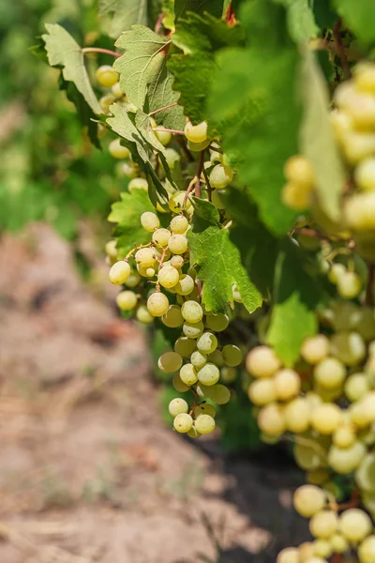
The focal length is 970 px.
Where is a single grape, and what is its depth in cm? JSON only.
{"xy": [262, 362], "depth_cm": 43.5}
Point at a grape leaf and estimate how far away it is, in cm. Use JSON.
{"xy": [320, 138], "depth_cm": 39.7}
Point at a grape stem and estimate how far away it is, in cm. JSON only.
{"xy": [100, 51], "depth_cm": 70.0}
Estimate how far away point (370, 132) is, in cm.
39.5
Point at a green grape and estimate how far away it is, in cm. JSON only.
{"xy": [354, 524], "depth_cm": 43.6}
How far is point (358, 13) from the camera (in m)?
0.40
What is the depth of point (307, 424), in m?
0.44
